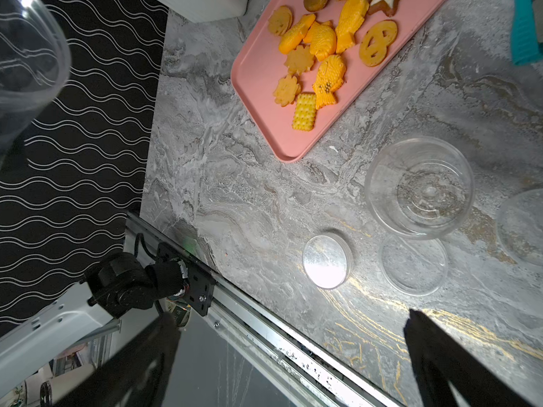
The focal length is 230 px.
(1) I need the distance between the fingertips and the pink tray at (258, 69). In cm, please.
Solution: Approx. 39 centimetres
